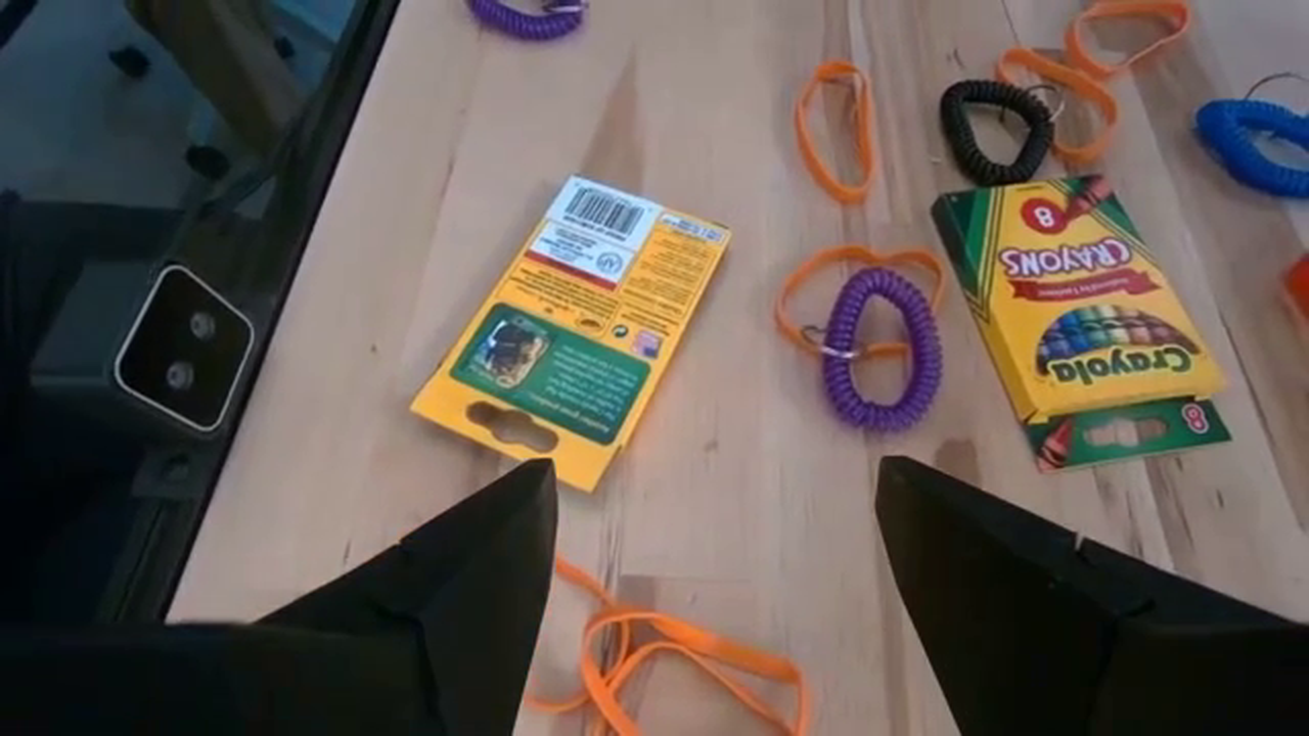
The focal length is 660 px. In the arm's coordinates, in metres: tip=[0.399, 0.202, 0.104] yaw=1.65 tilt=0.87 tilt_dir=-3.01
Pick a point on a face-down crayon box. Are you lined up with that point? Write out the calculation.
Face-down crayon box: at (573, 328)
Spot straight below the gripper: (724, 597)
Gap right in the image ≈ -0.050 m
Gap up in the image ≈ 0.089 m
Image right, in the arm's axes = (cos(yaw), sin(yaw)) = (cos(1.65), sin(1.65)) = (-0.079, 0.997)
Image up, in the arm's axes = (-sin(yaw), cos(yaw)) = (-0.997, -0.079)
Move = gap right * image right + gap up * image up = -0.050 * (-0.079, 0.997) + 0.089 * (-0.997, -0.079) = (-0.085, -0.057) m
New position = tip + move = (0.399, 0.202) + (-0.085, -0.057) = (0.314, 0.145) m
Length of the move = sqrt((-0.085)^2 + (-0.057)^2) = 0.102 m
Lined up (within 0.02 m)? 0.102 >= 0.02, so no
